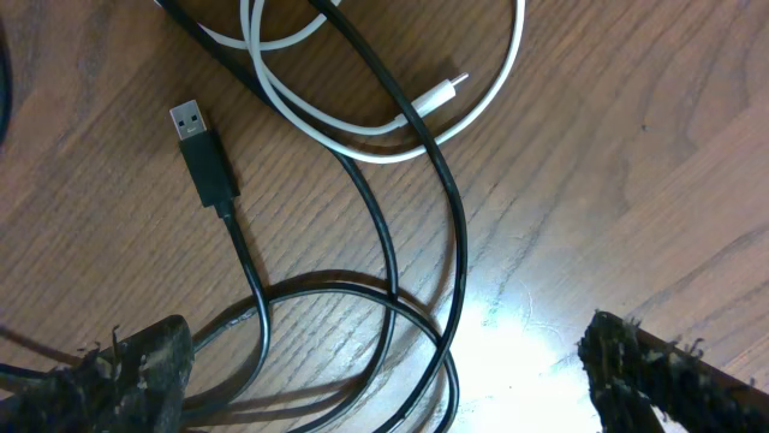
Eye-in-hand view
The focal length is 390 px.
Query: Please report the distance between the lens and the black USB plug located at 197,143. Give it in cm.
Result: about 14.7 cm
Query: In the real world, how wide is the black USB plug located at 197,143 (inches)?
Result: about 0.6 in
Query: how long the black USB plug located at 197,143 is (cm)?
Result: about 4.5 cm
